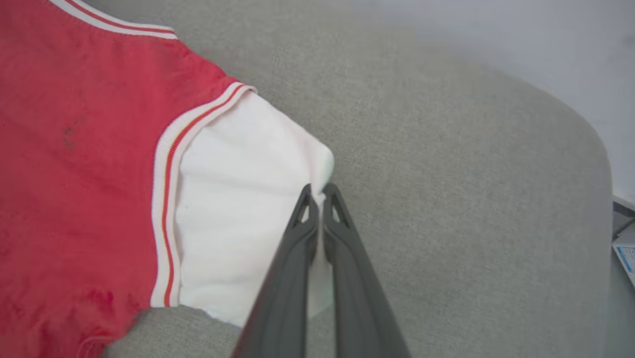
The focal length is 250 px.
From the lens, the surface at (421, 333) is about 18.6 centimetres away.
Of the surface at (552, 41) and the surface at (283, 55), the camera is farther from the surface at (552, 41).
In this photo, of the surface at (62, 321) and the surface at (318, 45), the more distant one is the surface at (318, 45).
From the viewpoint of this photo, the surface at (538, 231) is 21.8 centimetres away.
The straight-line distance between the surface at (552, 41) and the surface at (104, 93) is 54.4 centimetres.
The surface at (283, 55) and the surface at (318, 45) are 3.7 centimetres apart.
